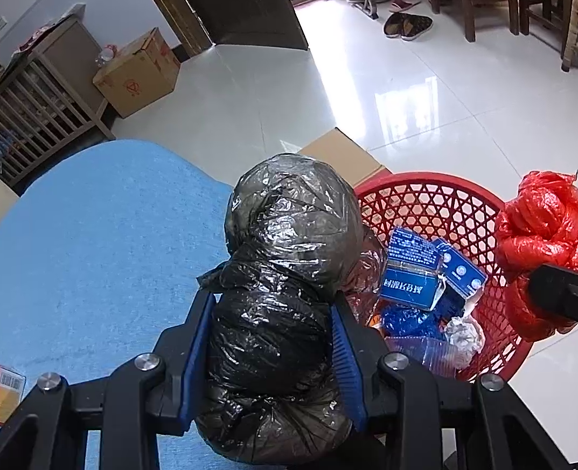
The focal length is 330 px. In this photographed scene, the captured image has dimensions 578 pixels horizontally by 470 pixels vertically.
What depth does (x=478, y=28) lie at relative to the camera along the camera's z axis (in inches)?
48.66

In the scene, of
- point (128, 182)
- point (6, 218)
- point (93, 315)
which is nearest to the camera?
point (93, 315)

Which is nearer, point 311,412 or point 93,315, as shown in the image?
point 311,412

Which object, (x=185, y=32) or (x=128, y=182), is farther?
(x=185, y=32)

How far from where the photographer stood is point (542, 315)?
0.108 meters

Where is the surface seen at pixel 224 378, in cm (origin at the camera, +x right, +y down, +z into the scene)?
(-1.9, 4.4, 9.3)

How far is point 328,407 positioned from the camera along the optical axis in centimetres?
10.0

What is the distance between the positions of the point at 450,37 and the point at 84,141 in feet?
7.561

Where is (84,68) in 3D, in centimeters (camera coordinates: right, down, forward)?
(-132.3, -107.5, 165.5)

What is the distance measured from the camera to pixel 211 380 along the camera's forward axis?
9.5 cm

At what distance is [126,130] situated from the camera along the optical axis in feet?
6.156

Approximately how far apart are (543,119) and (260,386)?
128.9 cm

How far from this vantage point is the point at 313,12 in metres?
1.887

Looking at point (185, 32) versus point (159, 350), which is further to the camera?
point (185, 32)

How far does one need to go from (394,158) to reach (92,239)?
94.0cm

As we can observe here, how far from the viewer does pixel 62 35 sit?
1443 millimetres

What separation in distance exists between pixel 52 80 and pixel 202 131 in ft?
3.410

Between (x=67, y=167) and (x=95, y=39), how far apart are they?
2058 mm

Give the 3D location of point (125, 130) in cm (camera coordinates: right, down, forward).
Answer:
(-105.9, -67.0, 188.3)

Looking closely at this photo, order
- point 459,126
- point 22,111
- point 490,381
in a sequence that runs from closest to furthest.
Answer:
point 490,381 → point 459,126 → point 22,111

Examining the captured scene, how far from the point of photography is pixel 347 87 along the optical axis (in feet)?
4.358

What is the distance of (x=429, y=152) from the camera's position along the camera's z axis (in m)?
1.004

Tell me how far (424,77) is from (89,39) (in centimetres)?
219.4
